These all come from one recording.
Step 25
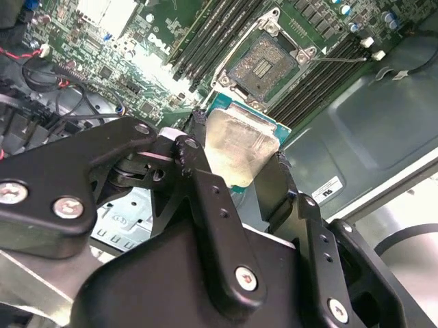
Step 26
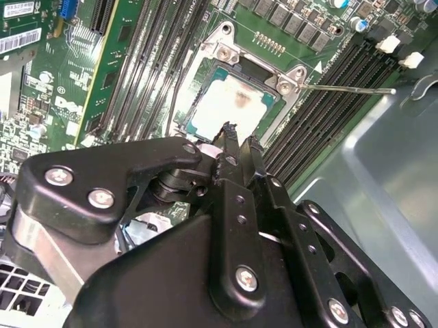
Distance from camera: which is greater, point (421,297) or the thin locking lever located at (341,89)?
thin locking lever located at (341,89)
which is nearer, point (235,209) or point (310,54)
point (235,209)
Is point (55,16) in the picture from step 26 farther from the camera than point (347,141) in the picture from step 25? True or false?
false
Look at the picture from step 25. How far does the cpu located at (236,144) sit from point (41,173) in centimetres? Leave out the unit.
9.7
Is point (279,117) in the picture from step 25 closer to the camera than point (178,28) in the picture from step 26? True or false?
false
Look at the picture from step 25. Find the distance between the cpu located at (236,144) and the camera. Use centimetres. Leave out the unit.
14.5
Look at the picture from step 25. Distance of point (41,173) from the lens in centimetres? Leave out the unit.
6.4
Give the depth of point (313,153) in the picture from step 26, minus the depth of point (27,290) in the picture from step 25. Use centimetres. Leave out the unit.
15.6
